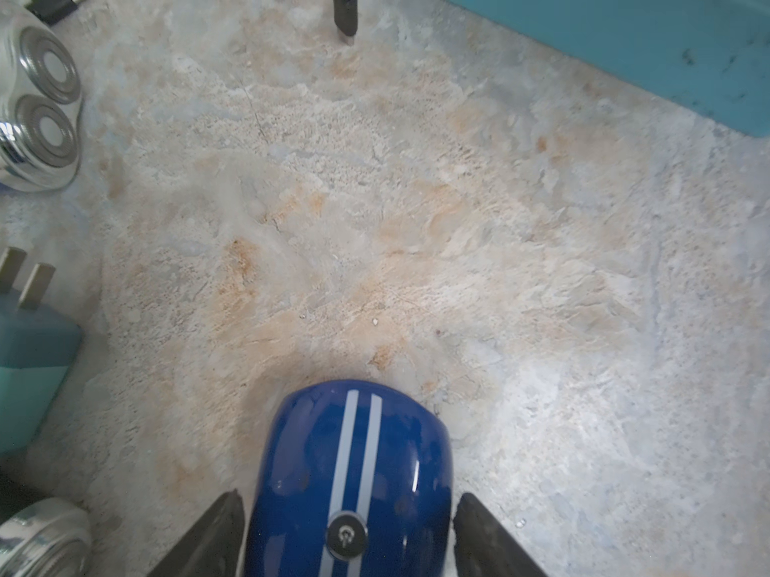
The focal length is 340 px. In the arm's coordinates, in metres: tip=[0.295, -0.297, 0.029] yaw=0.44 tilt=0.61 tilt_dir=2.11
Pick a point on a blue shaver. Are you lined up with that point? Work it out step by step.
Blue shaver: pixel (350, 447)
Where the gripper would land if lowered straight down: (348, 505)
Gap right in the image ≈ 0.002 m
Gap up in the image ≈ 0.018 m
Image right, in the arm's axes = (cos(yaw), sin(yaw)) = (cos(0.44), sin(0.44)) = (0.905, 0.426)
Image up, in the arm's axes = (-sin(yaw), cos(yaw)) = (-0.426, 0.905)
Move = gap right * image right + gap up * image up = 0.002 * (0.905, 0.426) + 0.018 * (-0.426, 0.905) = (-0.006, 0.017) m
New position = tip + move = (0.295, -0.297) + (-0.006, 0.017) = (0.289, -0.280) m
Length of the move = sqrt((-0.006)^2 + 0.017^2) = 0.018 m
Lined up (within 0.02 m)? 0.018 < 0.02, so yes
